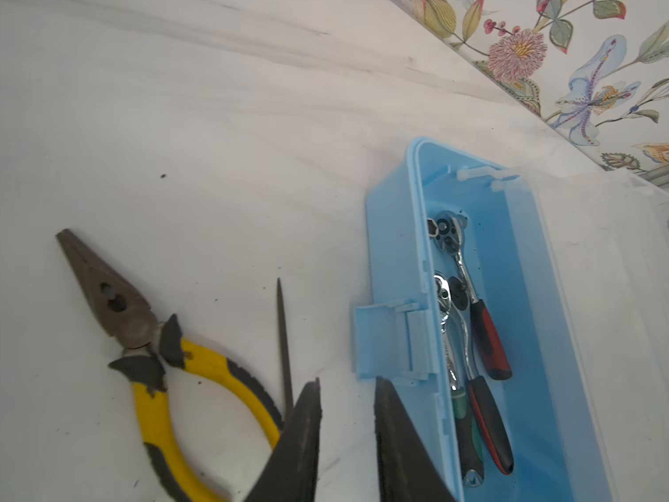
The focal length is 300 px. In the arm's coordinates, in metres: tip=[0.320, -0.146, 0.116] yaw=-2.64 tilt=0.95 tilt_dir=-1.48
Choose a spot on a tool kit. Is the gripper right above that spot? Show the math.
Tool kit: pixel (543, 326)
Going straight down, the gripper lands at: (263, 381)
Error right in the image ≈ 0.181 m
Error up in the image ≈ 0.031 m
Image right, in the arm's axes = (cos(yaw), sin(yaw)) = (cos(-2.64), sin(-2.64)) = (-0.877, -0.481)
Image up, in the arm's axes = (-sin(yaw), cos(yaw)) = (0.481, -0.877)
Move = error right · image right + error up · image up = 0.181 · (-0.877, -0.481) + 0.031 · (0.481, -0.877) = (-0.144, -0.114) m
New position = tip + move = (0.320, -0.146) + (-0.144, -0.114) = (0.176, -0.260) m
Distance to move = √((-0.144)² + (-0.114)²) = 0.184 m
Lined up (within 0.02 m)? 0.184 ≥ 0.02, so no
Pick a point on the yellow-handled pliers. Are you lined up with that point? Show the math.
Yellow-handled pliers: pixel (149, 337)
Going straight down, the gripper lands at: (263, 381)
Error right in the image ≈ -0.061 m
Error up in the image ≈ 0.022 m
Image right, in the arm's axes = (cos(yaw), sin(yaw)) = (cos(-2.64), sin(-2.64)) = (-0.877, -0.481)
Image up, in the arm's axes = (-sin(yaw), cos(yaw)) = (0.481, -0.877)
Move = error right · image right + error up · image up = -0.061 · (-0.877, -0.481) + 0.022 · (0.481, -0.877) = (0.064, 0.010) m
New position = tip + move = (0.320, -0.146) + (0.064, 0.010) = (0.384, -0.136) m
Distance to move = √(0.064² + 0.010²) = 0.065 m
Lined up (within 0.02 m)? 0.065 ≥ 0.02, so no
